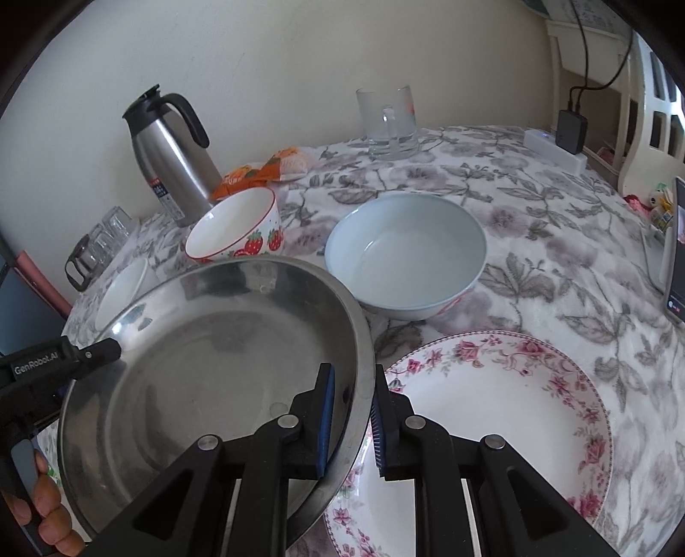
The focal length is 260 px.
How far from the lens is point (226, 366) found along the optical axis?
0.178 metres

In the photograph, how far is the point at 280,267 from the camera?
0.184 m

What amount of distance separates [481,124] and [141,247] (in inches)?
30.73

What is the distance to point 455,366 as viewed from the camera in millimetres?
159

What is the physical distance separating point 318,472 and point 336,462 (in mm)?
21

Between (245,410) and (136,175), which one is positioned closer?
(245,410)

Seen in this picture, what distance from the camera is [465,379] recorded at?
0.156 metres

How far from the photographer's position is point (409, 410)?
0.287ft

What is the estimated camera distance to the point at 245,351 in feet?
0.595

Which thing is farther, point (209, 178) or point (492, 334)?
point (209, 178)

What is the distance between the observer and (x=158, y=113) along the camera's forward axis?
0.875ft

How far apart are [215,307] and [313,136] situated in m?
0.435

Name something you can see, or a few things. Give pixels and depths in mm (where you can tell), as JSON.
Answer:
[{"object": "power strip", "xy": [552, 150]}, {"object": "phone", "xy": [677, 253]}, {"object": "glass mug", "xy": [390, 124]}, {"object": "pink-flowered plate", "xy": [505, 407], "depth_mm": 141}, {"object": "round steel plate", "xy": [206, 364], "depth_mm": 183}, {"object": "steel thermos jug", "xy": [171, 159], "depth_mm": 324}]

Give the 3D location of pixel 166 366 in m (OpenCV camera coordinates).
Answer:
(-0.162, 0.058, 0.190)

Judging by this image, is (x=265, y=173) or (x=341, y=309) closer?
(x=341, y=309)

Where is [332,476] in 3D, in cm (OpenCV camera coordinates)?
(-0.5, 6.3, 8.0)

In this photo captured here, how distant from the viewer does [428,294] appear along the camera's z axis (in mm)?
186

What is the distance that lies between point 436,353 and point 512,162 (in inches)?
13.25
